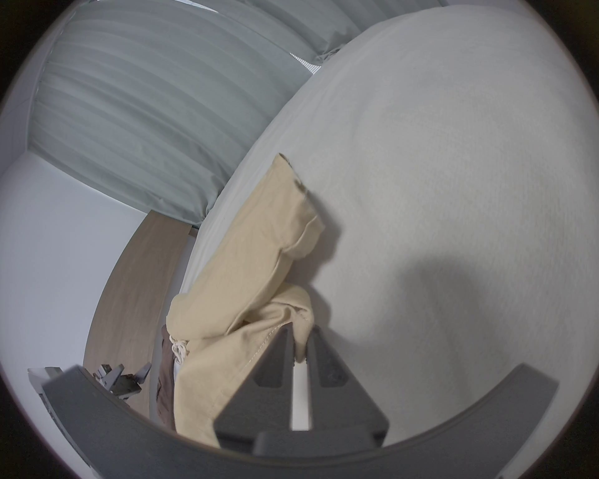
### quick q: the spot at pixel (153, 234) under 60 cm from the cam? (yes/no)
No

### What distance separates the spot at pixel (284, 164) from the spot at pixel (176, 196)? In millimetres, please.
1294

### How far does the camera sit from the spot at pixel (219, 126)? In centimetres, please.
82.1

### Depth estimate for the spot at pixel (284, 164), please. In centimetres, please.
21.3

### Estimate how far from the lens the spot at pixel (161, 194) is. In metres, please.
1.014

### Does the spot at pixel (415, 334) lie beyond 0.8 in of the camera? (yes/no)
Yes

